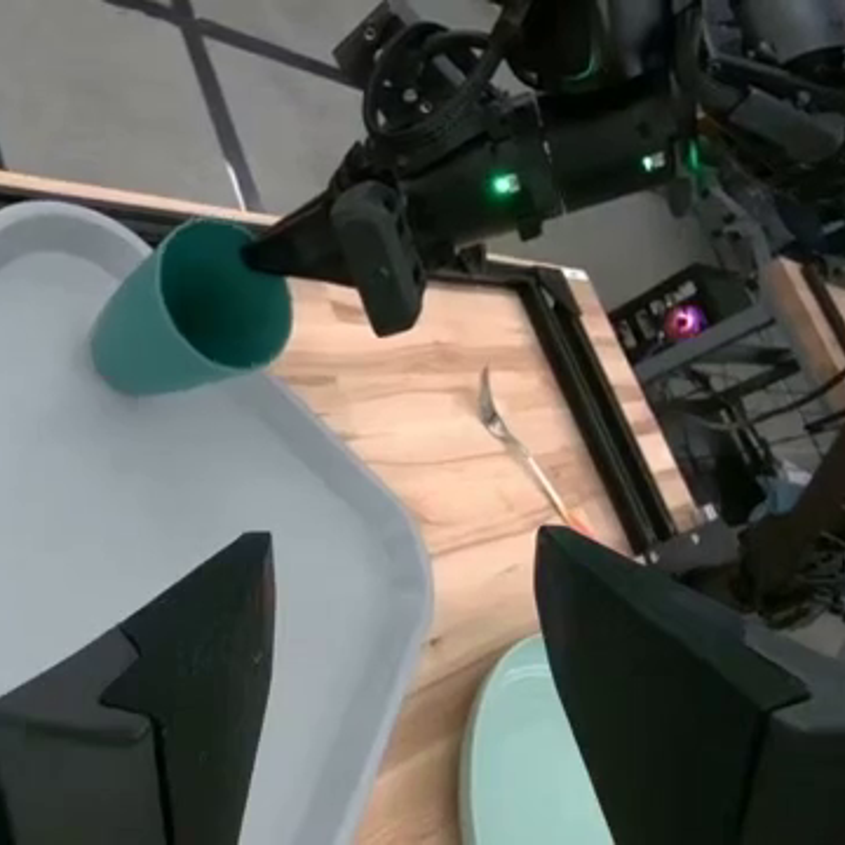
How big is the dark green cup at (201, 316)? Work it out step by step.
Real size ≈ 10.0 cm
Edges: (125, 393), (250, 269)
Apparent size = √((250 − 125)² + (393 − 269)²) = 176 px
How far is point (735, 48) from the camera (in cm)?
30.4
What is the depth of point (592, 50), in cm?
28.8
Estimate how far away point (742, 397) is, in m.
3.018
